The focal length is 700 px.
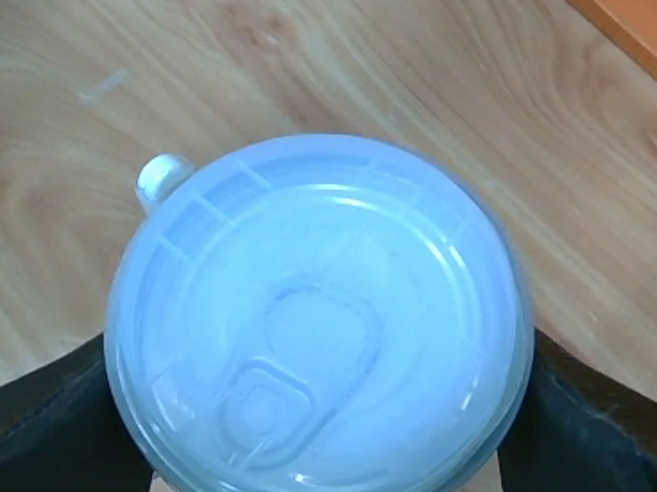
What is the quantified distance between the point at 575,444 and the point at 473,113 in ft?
0.675

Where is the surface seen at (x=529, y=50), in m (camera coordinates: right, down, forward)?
(0.082, -0.080, 0.279)

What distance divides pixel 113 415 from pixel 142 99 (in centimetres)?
19.3

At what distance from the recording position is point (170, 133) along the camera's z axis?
10.83 inches

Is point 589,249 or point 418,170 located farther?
point 589,249

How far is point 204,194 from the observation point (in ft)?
0.376

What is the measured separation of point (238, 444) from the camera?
0.317 feet

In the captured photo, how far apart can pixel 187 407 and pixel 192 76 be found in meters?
0.204

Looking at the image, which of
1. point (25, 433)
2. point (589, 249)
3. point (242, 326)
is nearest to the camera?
point (25, 433)

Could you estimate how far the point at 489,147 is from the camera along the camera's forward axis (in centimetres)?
27.1

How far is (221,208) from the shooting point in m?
0.113

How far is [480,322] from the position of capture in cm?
10.0

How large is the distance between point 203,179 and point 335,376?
0.040 metres

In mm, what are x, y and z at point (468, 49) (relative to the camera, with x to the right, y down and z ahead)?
(57, -80, 279)

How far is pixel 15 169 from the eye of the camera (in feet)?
0.897

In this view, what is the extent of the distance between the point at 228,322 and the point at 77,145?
196mm

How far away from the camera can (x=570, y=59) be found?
278mm

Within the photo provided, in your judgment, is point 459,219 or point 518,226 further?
point 518,226

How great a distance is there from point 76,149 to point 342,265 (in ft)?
0.657

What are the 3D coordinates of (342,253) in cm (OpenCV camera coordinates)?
(0.2, 0.1, 10.7)

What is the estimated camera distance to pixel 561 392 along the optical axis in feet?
0.311

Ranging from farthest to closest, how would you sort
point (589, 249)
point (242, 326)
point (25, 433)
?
point (589, 249) > point (242, 326) > point (25, 433)

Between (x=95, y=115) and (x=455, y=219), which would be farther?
(x=95, y=115)
